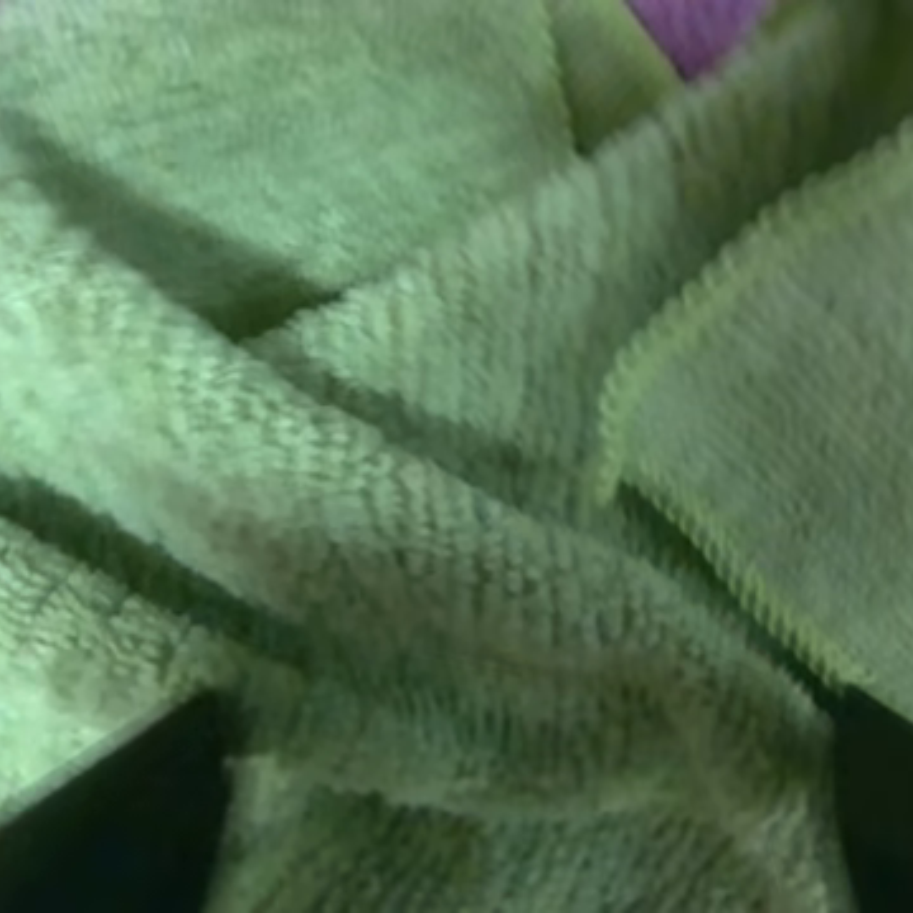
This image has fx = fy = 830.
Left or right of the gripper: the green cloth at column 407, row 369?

left

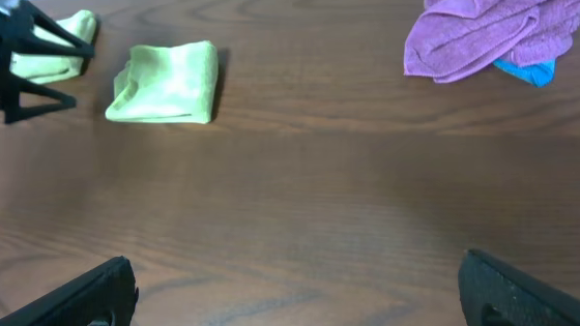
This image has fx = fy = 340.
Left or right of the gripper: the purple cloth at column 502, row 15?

right

